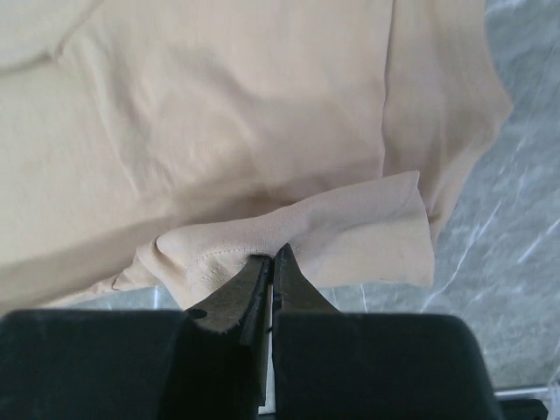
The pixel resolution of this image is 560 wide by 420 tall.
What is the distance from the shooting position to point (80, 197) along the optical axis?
0.24 meters

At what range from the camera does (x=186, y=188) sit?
0.791 feet

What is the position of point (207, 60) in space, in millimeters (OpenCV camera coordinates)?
(-48, -90, 208)

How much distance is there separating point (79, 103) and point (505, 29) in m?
0.27

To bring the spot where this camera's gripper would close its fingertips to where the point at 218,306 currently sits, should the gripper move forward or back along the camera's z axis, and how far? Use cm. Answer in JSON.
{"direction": "back", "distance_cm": 7.0}

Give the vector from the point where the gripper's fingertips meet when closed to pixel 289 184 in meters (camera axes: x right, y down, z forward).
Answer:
(0.007, -0.035, 0.090)

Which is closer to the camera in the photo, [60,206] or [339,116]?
[339,116]

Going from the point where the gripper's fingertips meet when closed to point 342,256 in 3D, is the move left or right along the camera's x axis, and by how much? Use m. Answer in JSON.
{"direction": "right", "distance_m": 0.039}

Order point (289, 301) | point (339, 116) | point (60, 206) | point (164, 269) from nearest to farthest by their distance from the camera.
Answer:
point (289, 301)
point (164, 269)
point (339, 116)
point (60, 206)

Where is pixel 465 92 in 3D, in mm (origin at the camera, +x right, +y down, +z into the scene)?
(112, -73, 215)

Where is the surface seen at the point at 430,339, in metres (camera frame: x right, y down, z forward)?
(0.013, 0.012, 0.032)

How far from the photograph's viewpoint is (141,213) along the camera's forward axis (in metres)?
0.25

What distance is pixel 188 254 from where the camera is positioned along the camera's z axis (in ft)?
0.55

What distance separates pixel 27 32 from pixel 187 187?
0.424ft

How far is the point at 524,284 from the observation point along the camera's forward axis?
0.27 metres

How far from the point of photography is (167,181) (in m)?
0.24

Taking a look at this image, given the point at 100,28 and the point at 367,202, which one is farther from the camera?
the point at 100,28

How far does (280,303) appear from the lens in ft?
0.27

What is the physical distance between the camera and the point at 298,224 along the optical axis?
15.5 cm

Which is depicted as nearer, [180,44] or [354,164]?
[180,44]

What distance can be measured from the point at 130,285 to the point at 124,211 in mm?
58

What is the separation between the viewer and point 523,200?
0.24 m

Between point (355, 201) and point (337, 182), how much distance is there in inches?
2.72

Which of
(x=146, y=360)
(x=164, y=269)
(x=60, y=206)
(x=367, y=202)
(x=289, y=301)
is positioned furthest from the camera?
(x=60, y=206)

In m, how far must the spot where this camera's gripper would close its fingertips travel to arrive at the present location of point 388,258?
0.09

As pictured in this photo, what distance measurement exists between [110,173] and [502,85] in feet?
0.87

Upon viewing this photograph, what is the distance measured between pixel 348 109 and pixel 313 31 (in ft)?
0.17
